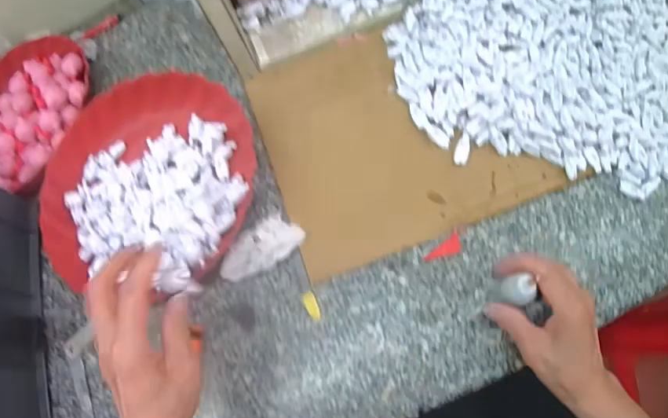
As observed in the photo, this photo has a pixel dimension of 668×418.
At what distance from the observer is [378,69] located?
19.36 inches

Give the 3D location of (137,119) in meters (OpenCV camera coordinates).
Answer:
(-0.221, -0.106, 0.514)

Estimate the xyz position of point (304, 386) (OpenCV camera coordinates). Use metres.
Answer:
(-0.024, 0.156, 0.408)

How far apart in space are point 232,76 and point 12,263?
337 millimetres

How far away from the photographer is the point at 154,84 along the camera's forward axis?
0.492 metres

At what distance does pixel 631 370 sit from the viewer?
0.824 m

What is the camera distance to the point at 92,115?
498mm

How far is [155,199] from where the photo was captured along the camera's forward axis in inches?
18.19

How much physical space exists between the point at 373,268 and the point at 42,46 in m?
0.529

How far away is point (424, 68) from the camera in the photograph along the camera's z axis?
0.459 meters

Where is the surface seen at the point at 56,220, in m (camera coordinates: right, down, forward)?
(-0.300, 0.008, 0.465)

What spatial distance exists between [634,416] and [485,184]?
0.245 m

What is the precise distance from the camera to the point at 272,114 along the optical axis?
49.4 cm

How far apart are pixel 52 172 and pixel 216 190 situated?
20.0 centimetres

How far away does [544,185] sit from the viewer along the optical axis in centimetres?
42.9

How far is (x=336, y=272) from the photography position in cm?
43.7

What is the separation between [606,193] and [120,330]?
0.441 m
